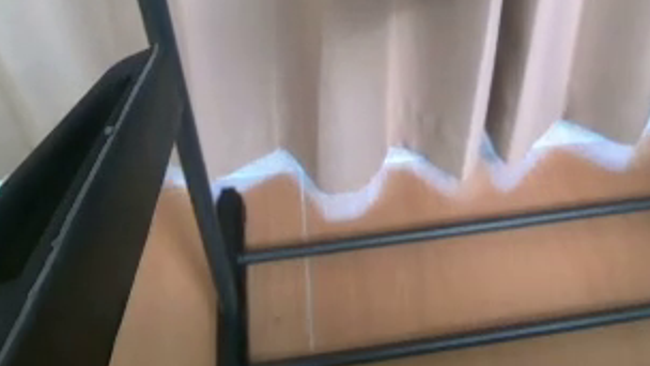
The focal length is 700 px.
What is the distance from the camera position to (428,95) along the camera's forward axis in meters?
0.96

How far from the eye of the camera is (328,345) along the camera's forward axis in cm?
92.0

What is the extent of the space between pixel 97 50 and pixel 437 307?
1.789ft

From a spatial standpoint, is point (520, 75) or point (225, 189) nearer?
point (520, 75)

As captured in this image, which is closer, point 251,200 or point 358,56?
point 358,56

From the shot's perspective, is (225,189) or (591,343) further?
(225,189)

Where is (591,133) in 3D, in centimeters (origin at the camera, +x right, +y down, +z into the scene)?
(42.1, -7.8, 107.3)

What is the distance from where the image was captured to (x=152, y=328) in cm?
95.5

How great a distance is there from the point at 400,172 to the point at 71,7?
0.53 metres

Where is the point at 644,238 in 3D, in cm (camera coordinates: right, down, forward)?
(45.8, 8.0, 97.8)

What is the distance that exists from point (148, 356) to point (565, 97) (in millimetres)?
693

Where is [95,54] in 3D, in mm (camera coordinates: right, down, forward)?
(-286, -163, 892)

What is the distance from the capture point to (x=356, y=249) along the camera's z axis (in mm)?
1010

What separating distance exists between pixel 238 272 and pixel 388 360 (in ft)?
0.78

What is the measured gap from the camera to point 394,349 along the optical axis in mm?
895

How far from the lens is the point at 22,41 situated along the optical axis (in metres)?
0.87

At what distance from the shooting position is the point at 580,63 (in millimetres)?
991

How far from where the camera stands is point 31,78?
0.91m

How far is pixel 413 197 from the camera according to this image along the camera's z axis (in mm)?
1063

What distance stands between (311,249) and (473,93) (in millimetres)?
317

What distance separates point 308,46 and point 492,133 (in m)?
0.32
